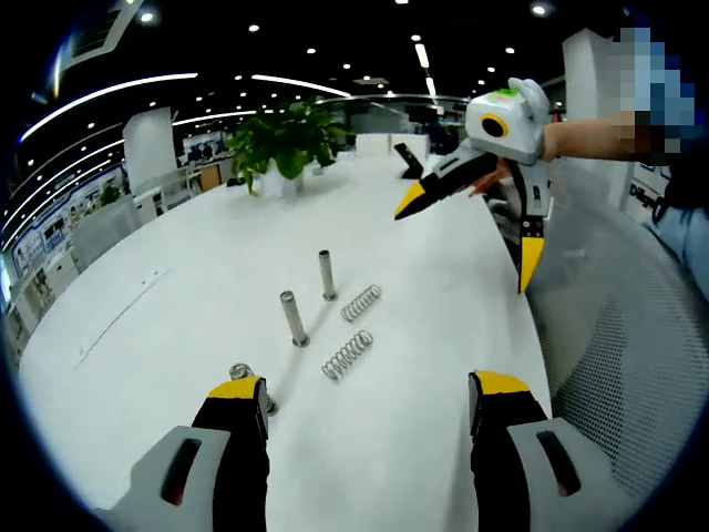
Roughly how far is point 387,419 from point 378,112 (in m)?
6.227

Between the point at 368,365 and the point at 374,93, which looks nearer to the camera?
the point at 368,365

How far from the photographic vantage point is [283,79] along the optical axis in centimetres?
396.0

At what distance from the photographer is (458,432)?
5.21 inches

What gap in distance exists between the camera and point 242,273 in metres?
0.318

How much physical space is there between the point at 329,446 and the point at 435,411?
8.3cm

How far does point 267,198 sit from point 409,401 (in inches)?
26.25

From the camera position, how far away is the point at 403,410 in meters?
0.154

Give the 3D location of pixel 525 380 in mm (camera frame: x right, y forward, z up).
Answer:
(146, 157, -100)

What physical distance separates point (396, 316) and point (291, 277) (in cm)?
14.9

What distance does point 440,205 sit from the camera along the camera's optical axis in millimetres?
535

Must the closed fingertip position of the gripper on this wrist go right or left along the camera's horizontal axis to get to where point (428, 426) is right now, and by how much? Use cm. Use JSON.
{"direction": "right", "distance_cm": 4.4}

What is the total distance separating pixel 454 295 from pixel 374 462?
0.202 metres

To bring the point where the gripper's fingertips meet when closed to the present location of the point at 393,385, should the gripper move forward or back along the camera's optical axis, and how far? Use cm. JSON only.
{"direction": "forward", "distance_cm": 5.8}

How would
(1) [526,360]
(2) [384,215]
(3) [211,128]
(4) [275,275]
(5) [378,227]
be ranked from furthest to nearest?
(3) [211,128]
(2) [384,215]
(5) [378,227]
(4) [275,275]
(1) [526,360]

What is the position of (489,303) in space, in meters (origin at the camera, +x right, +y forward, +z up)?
(0.147, 0.247, -0.039)

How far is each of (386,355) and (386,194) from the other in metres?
0.505

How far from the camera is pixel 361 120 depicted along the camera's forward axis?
505.5 cm

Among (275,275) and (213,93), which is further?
(213,93)

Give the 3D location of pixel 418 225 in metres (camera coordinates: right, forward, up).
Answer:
(0.103, 0.433, 0.084)

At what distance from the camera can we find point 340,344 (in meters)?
0.212

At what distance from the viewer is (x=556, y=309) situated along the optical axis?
8.19 inches

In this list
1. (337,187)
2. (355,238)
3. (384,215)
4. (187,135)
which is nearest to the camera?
(355,238)

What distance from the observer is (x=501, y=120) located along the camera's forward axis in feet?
0.492

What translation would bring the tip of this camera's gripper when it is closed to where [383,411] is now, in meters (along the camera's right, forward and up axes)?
(0.012, 0.039, -0.049)

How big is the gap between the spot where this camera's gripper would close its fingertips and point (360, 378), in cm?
7.3
